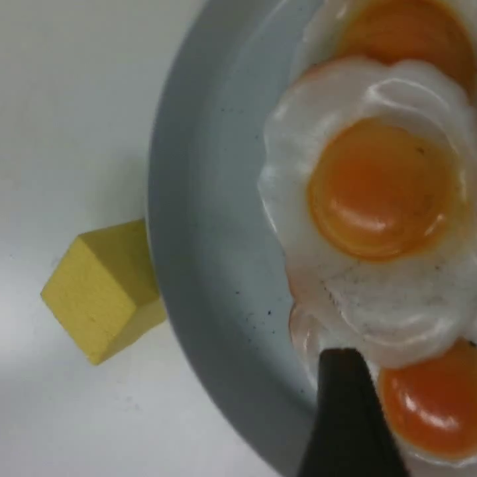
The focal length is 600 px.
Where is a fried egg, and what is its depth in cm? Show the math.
Location: (378, 177)
Opposite edges: (340, 59), (434, 353)
Span in pixels = √((434 − 340)² + (353 − 59)²) = 309 px
Actual span ≈ 9.2 cm
Depth = focal length × actual span ÷ span in pixels = 600 × 9.2 ÷ 309 = 17.9 cm
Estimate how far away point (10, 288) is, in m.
0.32
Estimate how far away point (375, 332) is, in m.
0.19
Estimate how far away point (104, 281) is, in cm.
22.0
